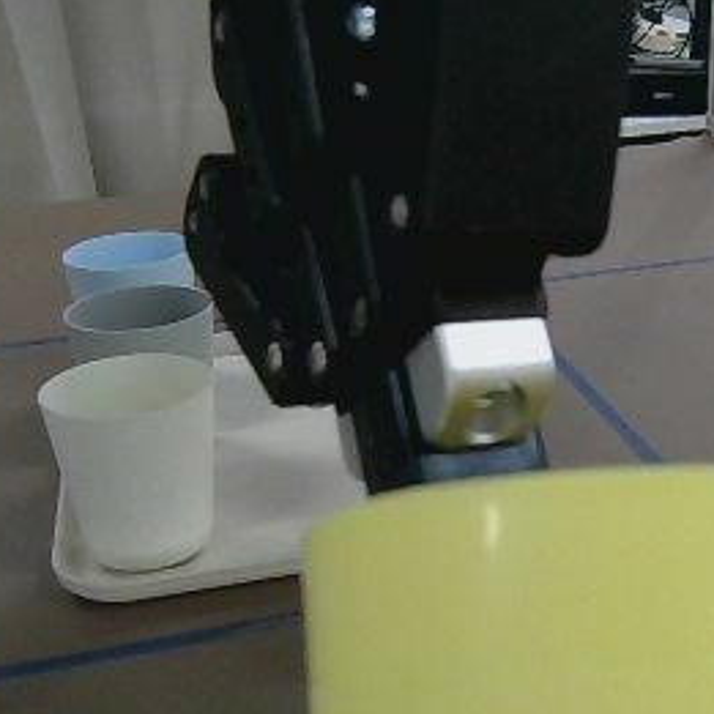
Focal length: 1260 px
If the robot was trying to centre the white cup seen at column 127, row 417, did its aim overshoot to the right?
yes
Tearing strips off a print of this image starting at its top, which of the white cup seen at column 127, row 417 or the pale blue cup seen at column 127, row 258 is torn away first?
the pale blue cup
